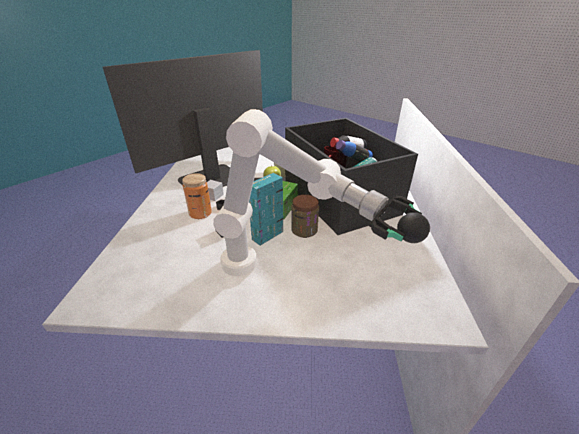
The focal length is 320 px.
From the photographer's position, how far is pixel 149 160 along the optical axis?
42.18 inches

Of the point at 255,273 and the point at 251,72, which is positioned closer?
the point at 255,273

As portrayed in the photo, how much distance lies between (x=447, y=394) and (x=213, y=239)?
2.780ft

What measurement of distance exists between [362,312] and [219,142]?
32.47 inches

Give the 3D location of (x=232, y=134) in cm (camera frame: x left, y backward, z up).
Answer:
(11.0, -61.1, 15.8)

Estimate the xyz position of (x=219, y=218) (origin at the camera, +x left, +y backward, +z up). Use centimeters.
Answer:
(16.3, -73.8, -0.4)

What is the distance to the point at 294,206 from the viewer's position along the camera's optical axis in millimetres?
921

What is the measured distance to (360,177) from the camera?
885mm

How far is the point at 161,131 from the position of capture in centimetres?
105.5

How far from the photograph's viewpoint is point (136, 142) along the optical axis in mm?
1020

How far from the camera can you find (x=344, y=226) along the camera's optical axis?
3.160 feet

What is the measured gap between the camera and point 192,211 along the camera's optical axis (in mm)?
1024

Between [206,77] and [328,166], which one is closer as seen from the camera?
[328,166]

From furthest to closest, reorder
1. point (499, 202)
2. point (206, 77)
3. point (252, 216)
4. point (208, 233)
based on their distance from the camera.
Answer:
point (206, 77) > point (208, 233) > point (252, 216) > point (499, 202)

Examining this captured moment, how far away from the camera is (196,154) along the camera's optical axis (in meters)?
1.17

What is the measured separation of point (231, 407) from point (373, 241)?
3.043 feet

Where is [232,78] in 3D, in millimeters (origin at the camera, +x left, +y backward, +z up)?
(203, -1134, 496)

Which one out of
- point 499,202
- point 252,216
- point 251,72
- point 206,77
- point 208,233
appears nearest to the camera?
point 499,202

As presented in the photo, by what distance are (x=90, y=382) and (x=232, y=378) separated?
0.62 m

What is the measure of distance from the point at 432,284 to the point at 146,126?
96.8 cm

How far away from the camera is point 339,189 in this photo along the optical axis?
740 mm

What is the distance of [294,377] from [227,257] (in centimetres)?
84.4

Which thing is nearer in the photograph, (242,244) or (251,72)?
(242,244)
